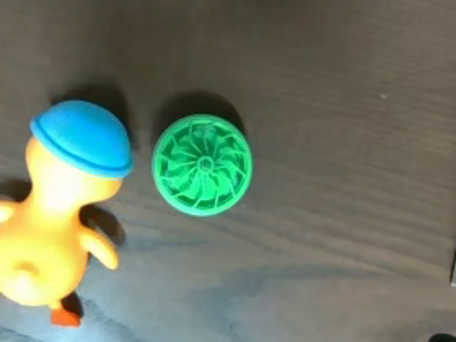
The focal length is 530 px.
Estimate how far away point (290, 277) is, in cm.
29.9
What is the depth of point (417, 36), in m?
0.298
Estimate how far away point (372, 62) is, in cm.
29.8
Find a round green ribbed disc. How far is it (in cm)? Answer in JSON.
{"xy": [204, 155], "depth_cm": 26.8}
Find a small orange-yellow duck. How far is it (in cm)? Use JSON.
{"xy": [44, 245], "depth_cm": 25.3}
